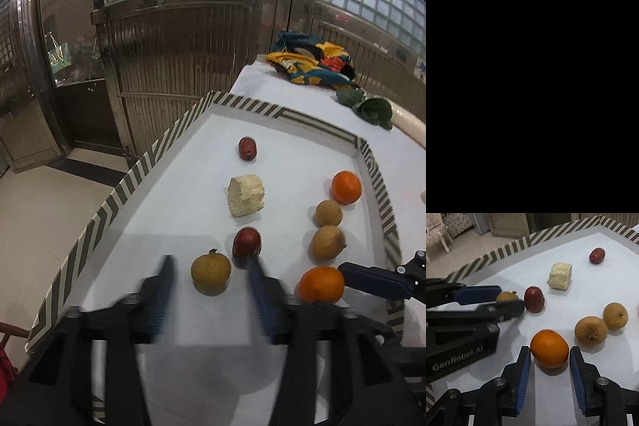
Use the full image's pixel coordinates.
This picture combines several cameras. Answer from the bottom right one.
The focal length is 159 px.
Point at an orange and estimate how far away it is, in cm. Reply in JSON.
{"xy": [549, 348], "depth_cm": 10.7}
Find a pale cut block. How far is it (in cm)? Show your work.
Location: (559, 275)
Endpoints: (557, 290), (562, 262)
Span in pixels = √((562 - 557)² + (290 - 262)²) = 28 px
Actual span ≈ 3.1 cm
Distance from the camera = focal length × actual span / span in pixels = 159 × 3.1 / 28 = 17.6 cm
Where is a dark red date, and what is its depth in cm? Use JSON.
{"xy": [534, 299], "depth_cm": 15.0}
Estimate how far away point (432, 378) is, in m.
0.06
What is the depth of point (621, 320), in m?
0.13
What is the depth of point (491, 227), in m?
2.06
